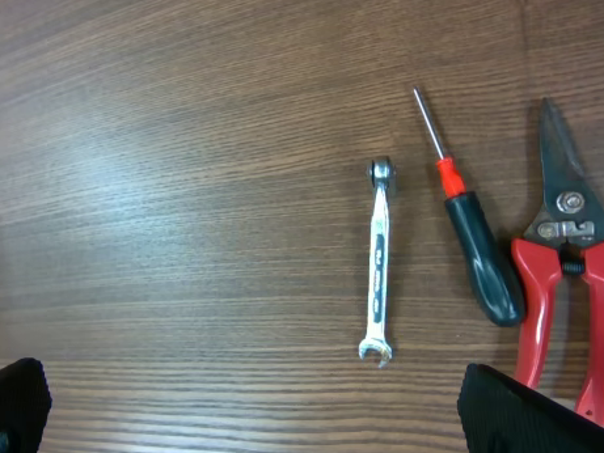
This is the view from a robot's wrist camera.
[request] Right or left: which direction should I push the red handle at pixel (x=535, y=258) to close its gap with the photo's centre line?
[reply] left
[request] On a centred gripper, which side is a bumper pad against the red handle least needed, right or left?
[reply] left
